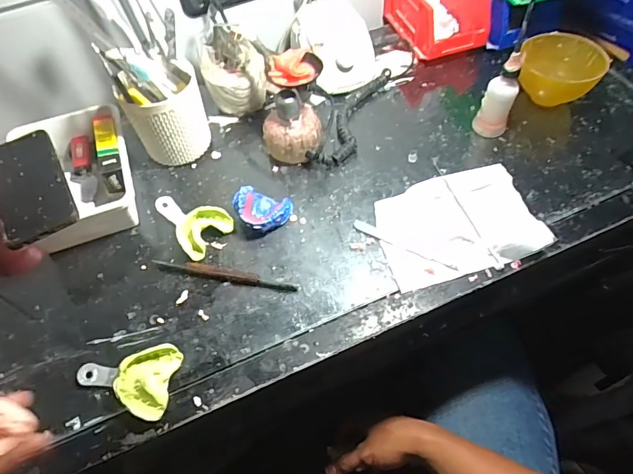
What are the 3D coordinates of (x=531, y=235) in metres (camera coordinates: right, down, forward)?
(0.235, -0.002, 0.482)

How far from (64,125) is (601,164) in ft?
2.267

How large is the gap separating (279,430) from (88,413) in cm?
31.7

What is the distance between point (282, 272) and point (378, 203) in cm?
14.5

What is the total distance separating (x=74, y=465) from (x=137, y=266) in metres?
0.208

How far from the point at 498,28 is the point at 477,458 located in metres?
0.587

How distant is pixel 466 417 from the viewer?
1.897 ft

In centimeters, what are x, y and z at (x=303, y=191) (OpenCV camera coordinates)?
(-1.6, -5.8, 56.2)

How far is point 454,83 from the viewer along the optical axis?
66.3 cm

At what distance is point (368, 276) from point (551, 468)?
0.347 metres

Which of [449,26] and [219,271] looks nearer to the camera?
[219,271]

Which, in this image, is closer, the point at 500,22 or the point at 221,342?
the point at 221,342

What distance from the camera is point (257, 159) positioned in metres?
0.598

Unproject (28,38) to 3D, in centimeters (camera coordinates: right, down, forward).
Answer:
(-37.4, -25.8, 57.3)

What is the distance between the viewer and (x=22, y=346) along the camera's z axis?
467 millimetres

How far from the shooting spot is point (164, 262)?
0.515m

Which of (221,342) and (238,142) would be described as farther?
(238,142)

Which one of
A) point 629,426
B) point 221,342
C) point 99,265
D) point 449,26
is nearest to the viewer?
point 221,342

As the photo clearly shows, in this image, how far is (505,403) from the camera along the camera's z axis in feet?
1.936

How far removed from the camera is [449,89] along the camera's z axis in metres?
0.638

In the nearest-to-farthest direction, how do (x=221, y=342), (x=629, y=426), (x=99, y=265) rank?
(x=221, y=342) < (x=99, y=265) < (x=629, y=426)

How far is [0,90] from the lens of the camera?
599mm

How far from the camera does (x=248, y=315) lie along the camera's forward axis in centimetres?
47.4
